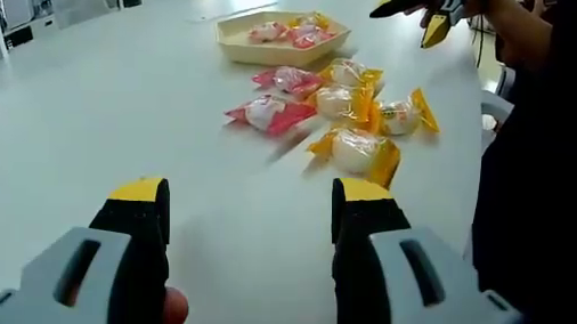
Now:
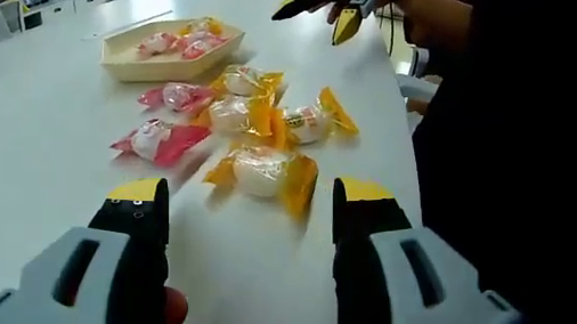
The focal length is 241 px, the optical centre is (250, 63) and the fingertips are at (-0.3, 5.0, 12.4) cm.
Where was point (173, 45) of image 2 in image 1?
[283, 34]
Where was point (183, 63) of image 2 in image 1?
[295, 51]
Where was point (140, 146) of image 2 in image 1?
[254, 116]
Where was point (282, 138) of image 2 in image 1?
[376, 126]
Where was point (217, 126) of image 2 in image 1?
[321, 108]
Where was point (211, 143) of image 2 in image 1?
[314, 122]
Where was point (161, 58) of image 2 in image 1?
[273, 45]
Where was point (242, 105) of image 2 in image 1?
[346, 92]
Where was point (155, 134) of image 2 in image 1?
[270, 106]
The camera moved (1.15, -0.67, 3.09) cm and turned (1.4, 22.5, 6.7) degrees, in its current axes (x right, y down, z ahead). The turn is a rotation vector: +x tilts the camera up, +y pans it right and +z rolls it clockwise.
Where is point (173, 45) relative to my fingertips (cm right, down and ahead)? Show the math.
Match in image 1: (283, 34)
Lens distortion: too large to triangulate
Depth by eye ≈ 34.2 cm
Right of the camera ≈ -11.2 cm
Down from the camera ≈ -2.7 cm
From the fingertips = (right, down, depth) - fingertips = (-11.2, -2.7, 34.2) - (-0.3, 5.0, 12.4) = (-10.9, -7.7, 21.8) cm
If I closed now, would that point be between the fingertips? no
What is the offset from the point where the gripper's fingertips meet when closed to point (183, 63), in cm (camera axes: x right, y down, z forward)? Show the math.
Match in image 1: (295, 51)
Lens distortion: too large to triangulate
Depth by eye ≈ 24.3 cm
Right of the camera ≈ -7.0 cm
Down from the camera ≈ 0.0 cm
From the fingertips = (right, down, depth) - fingertips = (-7.0, 0.0, 24.3) - (-0.3, 5.0, 12.4) = (-6.7, -5.0, 11.9) cm
If I closed now, would that point be between the fingertips? no
